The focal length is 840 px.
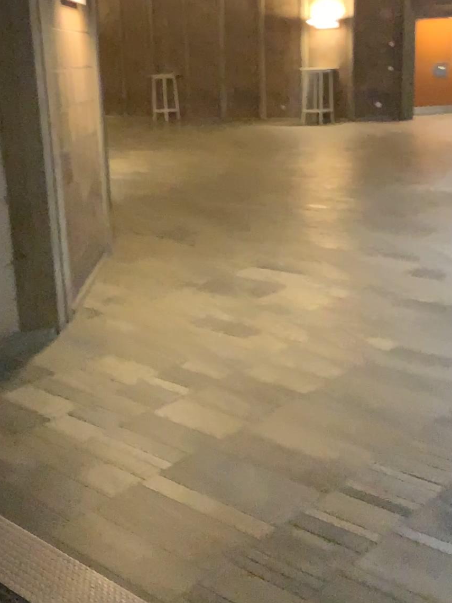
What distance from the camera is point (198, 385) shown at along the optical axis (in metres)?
4.24

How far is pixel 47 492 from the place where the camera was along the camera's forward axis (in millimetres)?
3227

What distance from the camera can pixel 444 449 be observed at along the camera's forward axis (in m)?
3.54

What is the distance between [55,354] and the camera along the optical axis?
4.70 metres

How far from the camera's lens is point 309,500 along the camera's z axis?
124 inches

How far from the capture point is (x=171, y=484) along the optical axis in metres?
3.29

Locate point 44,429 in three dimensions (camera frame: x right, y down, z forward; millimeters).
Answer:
(-826, 580, 3786)

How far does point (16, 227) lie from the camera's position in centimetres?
490

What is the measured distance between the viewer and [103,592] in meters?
2.61

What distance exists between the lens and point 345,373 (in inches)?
171

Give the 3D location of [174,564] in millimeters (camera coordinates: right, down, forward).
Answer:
(-169, 857, 2771)

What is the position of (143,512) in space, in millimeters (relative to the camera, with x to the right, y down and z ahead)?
(-305, 772, 3092)
